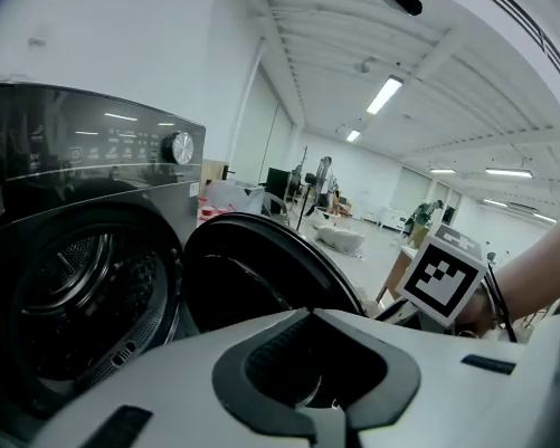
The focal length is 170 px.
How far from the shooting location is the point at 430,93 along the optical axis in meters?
1.510

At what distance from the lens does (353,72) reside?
193.1 centimetres

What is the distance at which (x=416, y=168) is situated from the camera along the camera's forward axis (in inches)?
166.49

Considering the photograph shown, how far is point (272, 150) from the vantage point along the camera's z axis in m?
3.951

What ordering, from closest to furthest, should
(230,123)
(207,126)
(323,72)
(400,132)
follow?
(207,126)
(230,123)
(323,72)
(400,132)

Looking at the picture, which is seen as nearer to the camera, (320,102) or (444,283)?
(444,283)

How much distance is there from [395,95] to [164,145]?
11.205 ft

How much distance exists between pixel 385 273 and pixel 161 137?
275.8 cm

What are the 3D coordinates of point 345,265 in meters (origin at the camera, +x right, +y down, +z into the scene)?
(0.944, 0.607, 2.268)

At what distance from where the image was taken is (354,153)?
4.738 m

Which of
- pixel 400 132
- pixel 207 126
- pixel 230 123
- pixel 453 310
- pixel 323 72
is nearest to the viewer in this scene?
pixel 453 310

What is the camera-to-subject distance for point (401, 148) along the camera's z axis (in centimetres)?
411.0

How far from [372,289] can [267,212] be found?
1684mm

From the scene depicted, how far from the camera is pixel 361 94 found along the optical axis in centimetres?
246.7

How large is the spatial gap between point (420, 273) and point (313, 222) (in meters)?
3.597

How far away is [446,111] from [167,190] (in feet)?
12.057

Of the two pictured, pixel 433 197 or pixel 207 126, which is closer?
pixel 207 126

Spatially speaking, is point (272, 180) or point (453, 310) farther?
point (272, 180)

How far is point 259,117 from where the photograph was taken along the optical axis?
9.120 ft

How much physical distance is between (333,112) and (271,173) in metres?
2.518

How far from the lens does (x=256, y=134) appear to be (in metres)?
2.906

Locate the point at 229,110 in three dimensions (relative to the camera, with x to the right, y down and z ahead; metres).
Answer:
(-0.609, -1.298, 1.720)

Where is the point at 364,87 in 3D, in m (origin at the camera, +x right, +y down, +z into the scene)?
(1.388, -2.409, 2.218)
